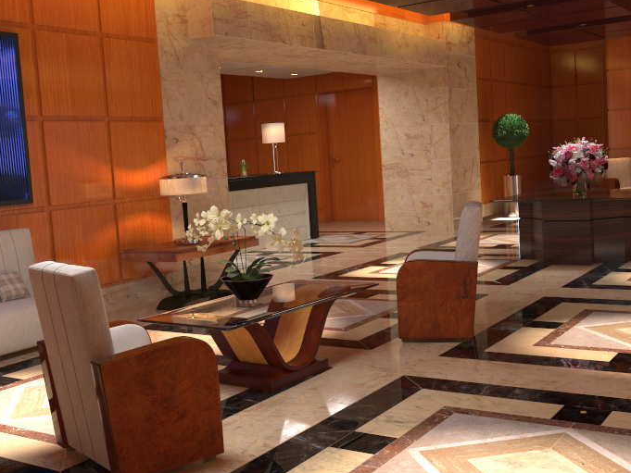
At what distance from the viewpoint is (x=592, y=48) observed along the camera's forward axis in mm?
19250

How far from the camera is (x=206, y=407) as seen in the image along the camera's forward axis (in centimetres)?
367

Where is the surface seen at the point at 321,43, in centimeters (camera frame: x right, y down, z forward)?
(7, -248, 1051)

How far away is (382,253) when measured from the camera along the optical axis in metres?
11.3

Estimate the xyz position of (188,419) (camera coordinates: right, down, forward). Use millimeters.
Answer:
(-563, 813, 3617)

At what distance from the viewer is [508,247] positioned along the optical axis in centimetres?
1113

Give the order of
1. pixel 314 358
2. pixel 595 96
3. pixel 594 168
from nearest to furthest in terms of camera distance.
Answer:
pixel 314 358 < pixel 594 168 < pixel 595 96

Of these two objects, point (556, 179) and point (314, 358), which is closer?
point (314, 358)

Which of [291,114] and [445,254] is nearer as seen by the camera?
[445,254]

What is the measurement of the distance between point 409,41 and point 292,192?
9.90 ft

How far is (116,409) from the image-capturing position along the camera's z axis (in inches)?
134

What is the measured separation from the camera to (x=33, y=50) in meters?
7.12

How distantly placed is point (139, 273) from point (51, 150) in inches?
62.7

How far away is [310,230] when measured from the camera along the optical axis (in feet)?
45.4

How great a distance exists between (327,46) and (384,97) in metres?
4.01

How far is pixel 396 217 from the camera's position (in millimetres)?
14661

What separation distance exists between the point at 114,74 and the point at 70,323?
4912 millimetres

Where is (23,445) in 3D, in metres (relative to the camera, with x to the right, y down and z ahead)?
(-1.49, 1.07, 4.11)

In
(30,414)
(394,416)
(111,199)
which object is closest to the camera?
(394,416)

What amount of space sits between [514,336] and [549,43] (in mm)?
11718

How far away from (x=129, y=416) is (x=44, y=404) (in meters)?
1.65

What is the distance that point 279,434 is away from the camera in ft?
13.4

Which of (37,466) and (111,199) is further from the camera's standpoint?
(111,199)
